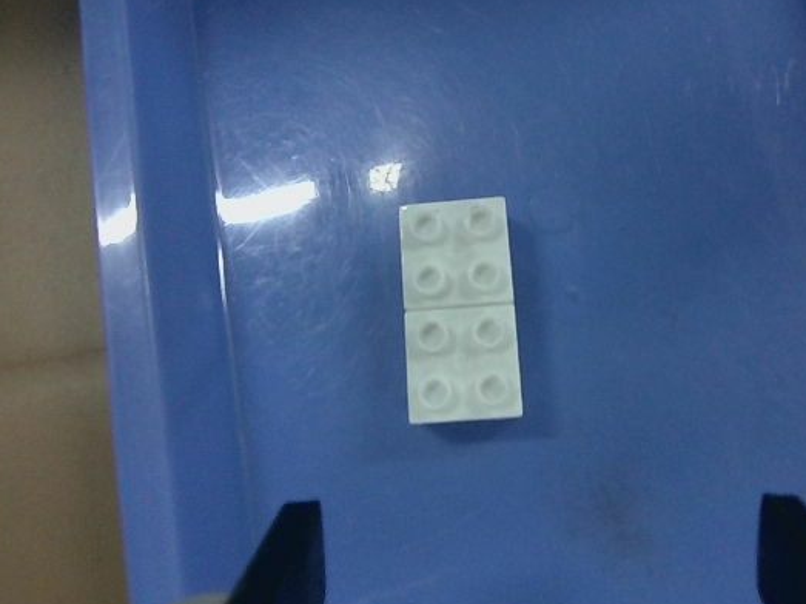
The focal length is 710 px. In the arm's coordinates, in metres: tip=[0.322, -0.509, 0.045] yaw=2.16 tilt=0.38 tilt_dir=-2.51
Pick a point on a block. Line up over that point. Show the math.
Block: at (461, 350)
Where the gripper would land: (530, 507)
Error right in the image ≈ -0.019 m
Error up in the image ≈ 0.044 m
Image right, in the arm's axes = (cos(yaw), sin(yaw)) = (cos(2.16), sin(2.16)) = (-0.556, 0.831)
Image up, in the arm's axes = (-sin(yaw), cos(yaw)) = (-0.831, -0.556)
Move = error right * image right + error up * image up = -0.019 * (-0.556, 0.831) + 0.044 * (-0.831, -0.556) = (-0.026, -0.040) m
Target = tip + move = (0.322, -0.509) + (-0.026, -0.040) = (0.296, -0.549) m
Length of the move = sqrt((-0.026)^2 + (-0.040)^2) = 0.048 m
Lined up to begin with (within 0.02 m)? 0.048 >= 0.02, so no
